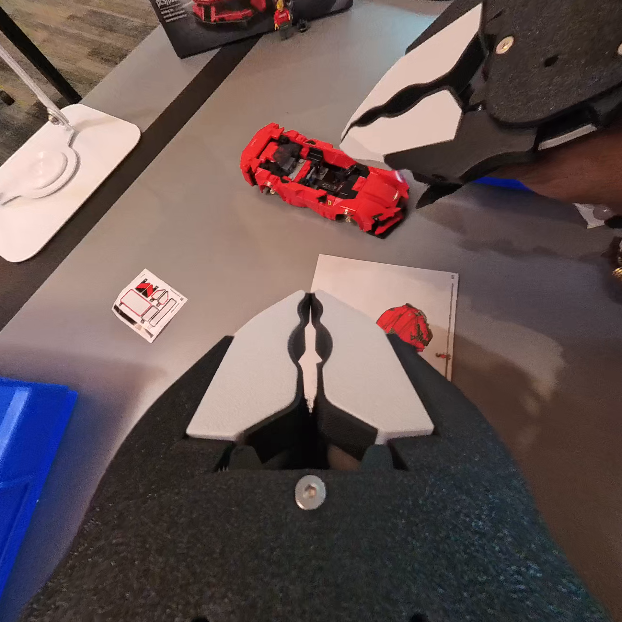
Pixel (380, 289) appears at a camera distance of 235 millimeters.
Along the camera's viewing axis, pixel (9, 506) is 178 millimeters out.
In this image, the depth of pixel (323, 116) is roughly 312 millimeters.
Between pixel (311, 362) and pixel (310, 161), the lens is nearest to pixel (311, 362).
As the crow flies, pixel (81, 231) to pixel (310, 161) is 276 millimeters.
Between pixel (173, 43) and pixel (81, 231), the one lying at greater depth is pixel (173, 43).
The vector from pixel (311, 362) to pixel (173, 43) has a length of 488 millimeters.
